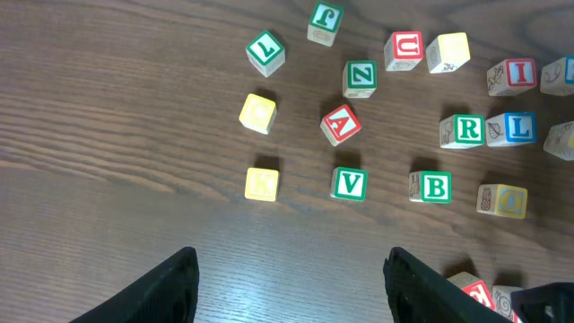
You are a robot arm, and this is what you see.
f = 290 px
[request] If the gripper were lined up over the small wooden cube at <265, 49> but meant to reach the yellow block at <511, 194>, which way should it shift in the image, left or right? Format: JSON
[reply] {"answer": "right"}
[request] To pan the camera from the small wooden cube at <265, 49> toward the yellow block at <511, 194>, which way should it turn, left or right? Format: JSON
[reply] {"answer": "right"}
[request] Scanning the photo from top to bottom, do you reach the red-lettered cube at <339, 122> before the yellow cube at <262, 182>? Format: JSON
[reply] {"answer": "yes"}
